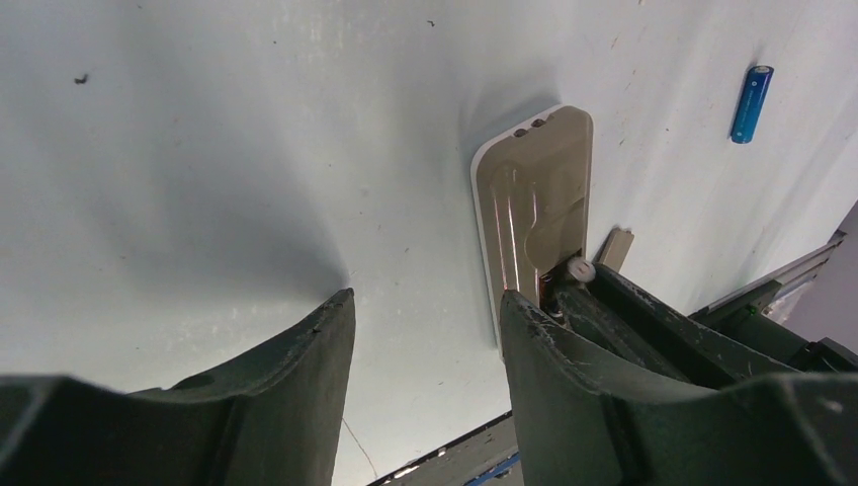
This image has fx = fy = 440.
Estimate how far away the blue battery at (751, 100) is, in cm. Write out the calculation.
Actual size ~ 4.3 cm
Opposite edges: (738, 143), (762, 66)
Apparent size = sqrt((762 - 738)**2 + (143 - 66)**2) = 81 px
Distance = focal length * actual size / apparent size = 440 * 4.3 / 81 = 23.4 cm
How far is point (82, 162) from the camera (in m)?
0.091
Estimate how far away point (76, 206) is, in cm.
9.4
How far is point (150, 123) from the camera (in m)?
0.094
